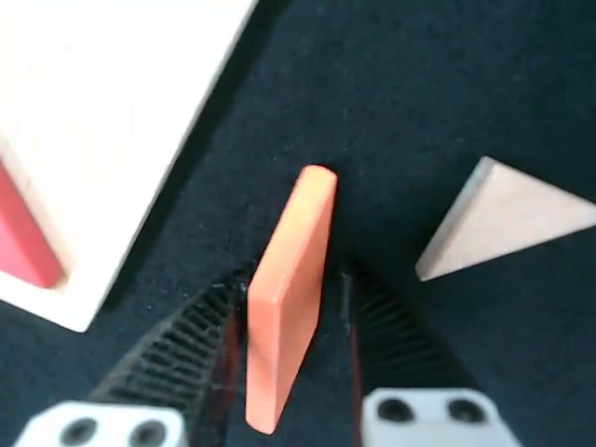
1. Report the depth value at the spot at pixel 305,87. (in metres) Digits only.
0.098
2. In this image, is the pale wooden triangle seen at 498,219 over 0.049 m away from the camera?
yes
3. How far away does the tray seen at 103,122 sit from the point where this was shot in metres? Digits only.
0.103
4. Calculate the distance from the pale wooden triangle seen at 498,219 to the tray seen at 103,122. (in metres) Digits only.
0.099
